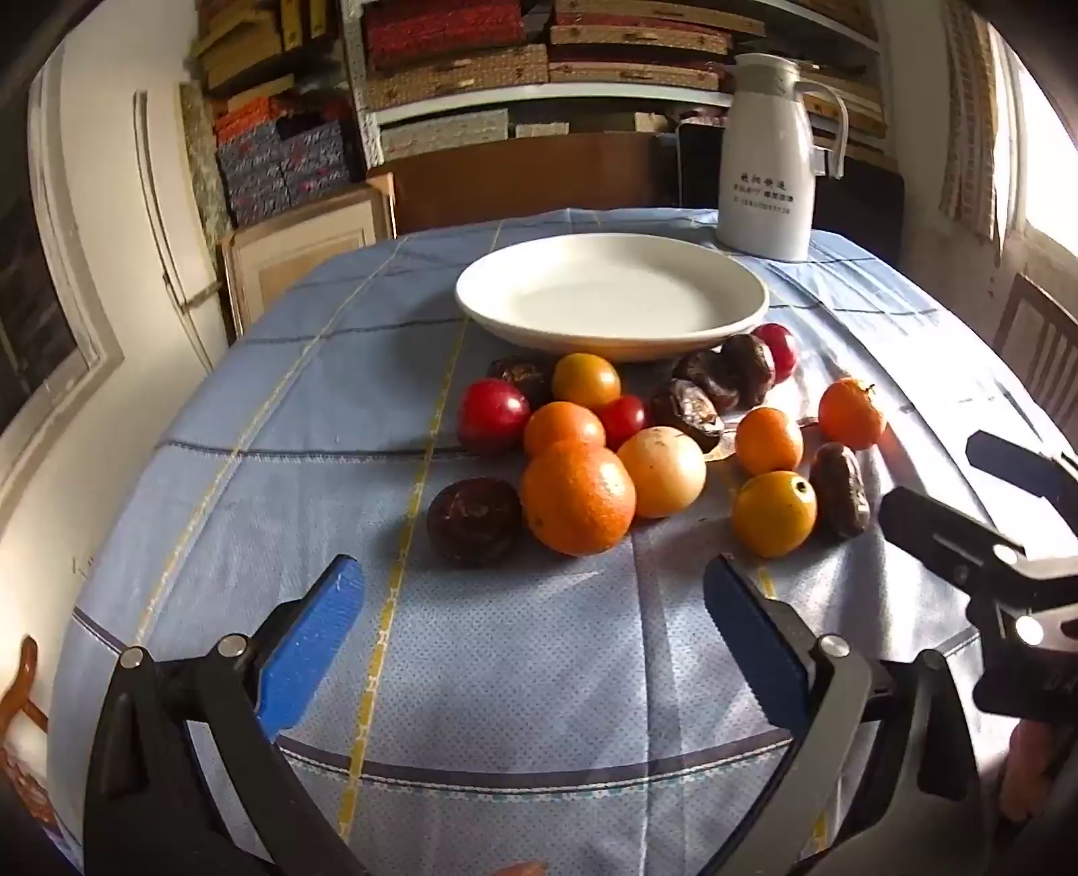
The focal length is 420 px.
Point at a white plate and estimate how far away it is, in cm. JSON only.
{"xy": [615, 296], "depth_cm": 33.8}
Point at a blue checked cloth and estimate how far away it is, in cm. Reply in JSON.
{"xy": [566, 713], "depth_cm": 11.9}
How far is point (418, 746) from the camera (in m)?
0.110
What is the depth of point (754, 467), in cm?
18.0
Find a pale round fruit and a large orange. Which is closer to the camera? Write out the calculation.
Pale round fruit: pixel (664, 463), depth ≈ 16.5 cm
Large orange: pixel (578, 494), depth ≈ 14.4 cm
Comparison: 14.4 < 16.5
Closer: large orange
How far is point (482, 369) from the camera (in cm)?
27.2
